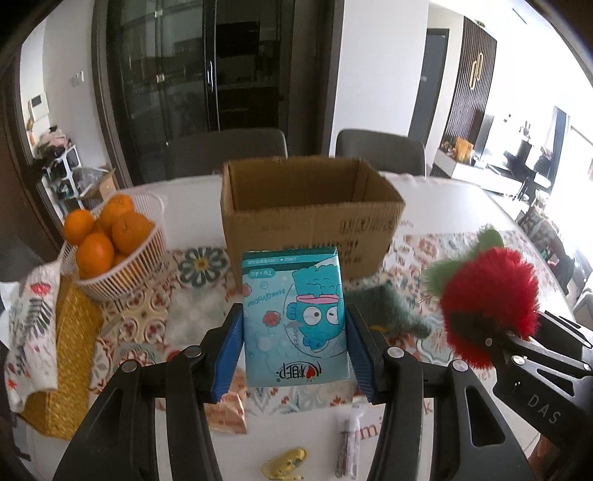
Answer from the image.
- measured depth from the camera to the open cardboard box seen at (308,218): 0.251 meters
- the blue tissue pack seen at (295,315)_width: 0.049 meters
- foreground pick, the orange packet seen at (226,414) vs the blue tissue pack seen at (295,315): The blue tissue pack
